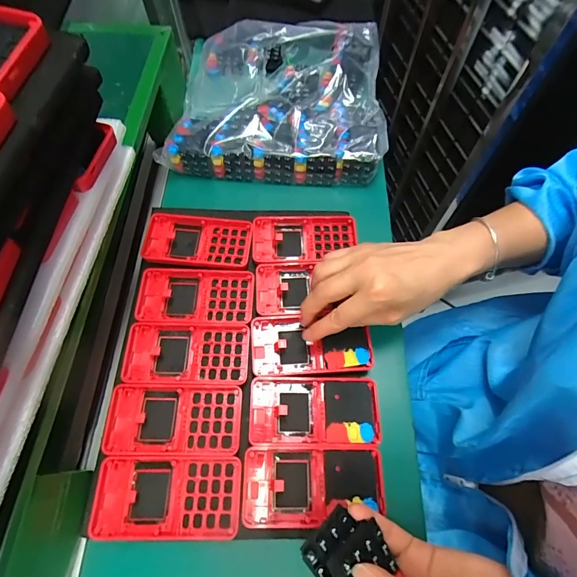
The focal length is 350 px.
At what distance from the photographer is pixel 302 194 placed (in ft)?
1.592

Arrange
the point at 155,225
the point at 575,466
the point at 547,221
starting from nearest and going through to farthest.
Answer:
the point at 575,466
the point at 547,221
the point at 155,225

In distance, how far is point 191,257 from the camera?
408mm

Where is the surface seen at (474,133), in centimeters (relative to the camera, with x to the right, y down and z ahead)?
(33.7, -28.0, 63.6)

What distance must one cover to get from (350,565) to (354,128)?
45.6 centimetres

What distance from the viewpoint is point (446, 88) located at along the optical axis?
0.677 m

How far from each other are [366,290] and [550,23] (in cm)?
45.0

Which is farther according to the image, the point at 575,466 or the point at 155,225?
the point at 155,225

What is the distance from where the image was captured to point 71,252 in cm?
24.9

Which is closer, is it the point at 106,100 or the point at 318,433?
the point at 318,433

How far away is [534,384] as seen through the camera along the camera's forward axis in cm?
24.3

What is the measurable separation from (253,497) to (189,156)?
1.280ft

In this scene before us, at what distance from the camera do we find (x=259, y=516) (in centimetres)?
29.6

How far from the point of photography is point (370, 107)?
1.598 feet

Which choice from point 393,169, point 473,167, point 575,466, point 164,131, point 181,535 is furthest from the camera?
point 393,169

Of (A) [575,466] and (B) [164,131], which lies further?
(B) [164,131]

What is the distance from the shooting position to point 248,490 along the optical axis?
1.017 feet

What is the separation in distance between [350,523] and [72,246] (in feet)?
0.947

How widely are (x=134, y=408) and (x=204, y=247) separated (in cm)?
18.7

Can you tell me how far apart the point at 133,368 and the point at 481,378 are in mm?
353

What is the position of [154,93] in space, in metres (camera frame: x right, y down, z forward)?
(-0.162, -0.235, 0.423)

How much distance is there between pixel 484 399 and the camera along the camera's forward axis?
33.7cm

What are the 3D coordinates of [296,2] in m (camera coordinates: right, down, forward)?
(0.013, -0.503, 0.618)
